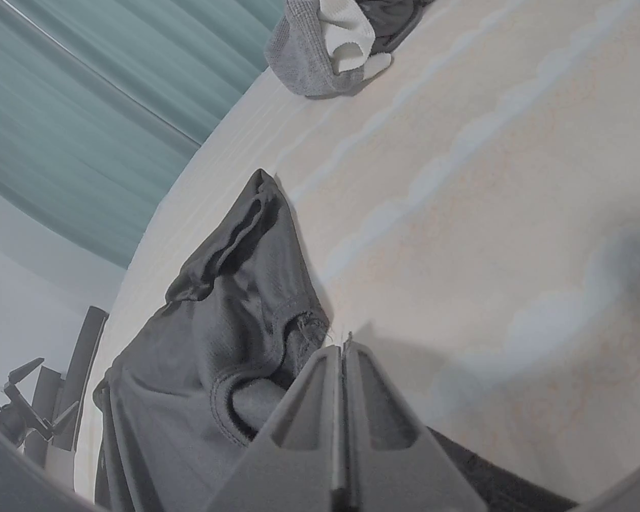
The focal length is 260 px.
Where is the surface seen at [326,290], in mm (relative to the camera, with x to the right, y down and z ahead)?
(3, 17, 132)

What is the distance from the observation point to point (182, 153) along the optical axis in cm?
150.9

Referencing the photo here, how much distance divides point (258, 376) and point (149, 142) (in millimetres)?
1835

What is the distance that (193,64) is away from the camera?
1110mm

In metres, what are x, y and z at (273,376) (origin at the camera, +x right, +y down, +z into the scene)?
(-0.022, 0.057, 0.122)

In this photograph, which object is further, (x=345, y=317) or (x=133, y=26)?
(x=133, y=26)

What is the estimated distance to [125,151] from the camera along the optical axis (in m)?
1.43

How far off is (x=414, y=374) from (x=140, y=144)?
192.8cm

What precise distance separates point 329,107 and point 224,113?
1.44 m

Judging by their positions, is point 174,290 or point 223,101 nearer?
point 174,290

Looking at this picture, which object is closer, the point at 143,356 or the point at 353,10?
the point at 353,10

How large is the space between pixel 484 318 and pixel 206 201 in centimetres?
43.6

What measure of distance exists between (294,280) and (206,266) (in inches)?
3.73

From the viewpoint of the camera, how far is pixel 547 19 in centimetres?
8.0

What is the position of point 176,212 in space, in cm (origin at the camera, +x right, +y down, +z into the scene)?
(-38.1, -10.4, 64.5)

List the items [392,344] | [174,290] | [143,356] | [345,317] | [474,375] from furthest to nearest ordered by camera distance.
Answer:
[143,356], [174,290], [345,317], [392,344], [474,375]

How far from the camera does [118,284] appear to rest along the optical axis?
7.233ft

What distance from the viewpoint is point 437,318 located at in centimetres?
8.7

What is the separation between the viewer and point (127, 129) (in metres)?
1.32

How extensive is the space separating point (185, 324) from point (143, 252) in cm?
80.0

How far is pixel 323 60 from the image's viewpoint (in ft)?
0.59

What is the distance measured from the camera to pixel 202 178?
22.95 inches

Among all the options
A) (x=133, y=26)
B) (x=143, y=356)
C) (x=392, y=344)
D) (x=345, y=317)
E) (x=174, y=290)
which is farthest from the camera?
(x=133, y=26)
